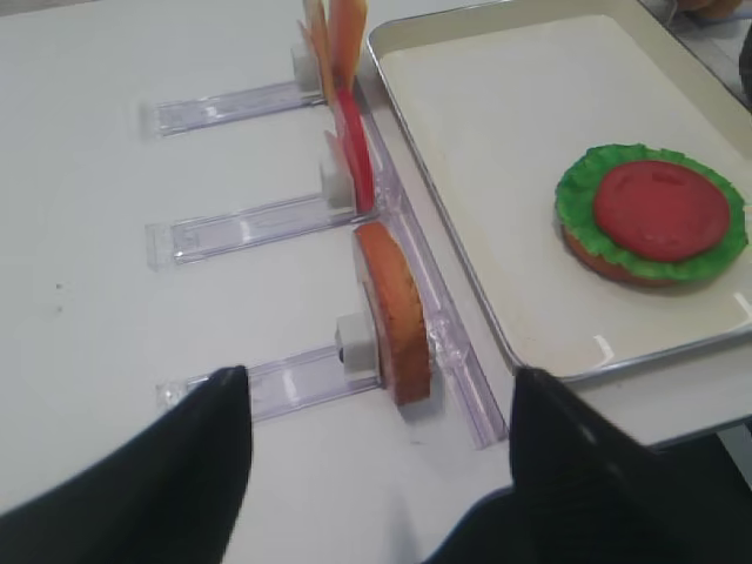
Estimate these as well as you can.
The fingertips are 0.202m off the table.
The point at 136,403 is 0.000m above the table.
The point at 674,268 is 0.021m above the table.
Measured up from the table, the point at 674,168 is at 0.029m.
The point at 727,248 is 0.021m above the table.
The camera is 0.317m above the table.
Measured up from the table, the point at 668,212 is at 0.030m.
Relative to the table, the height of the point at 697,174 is 0.028m.
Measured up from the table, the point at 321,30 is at 0.072m.
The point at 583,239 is 0.021m above the table.
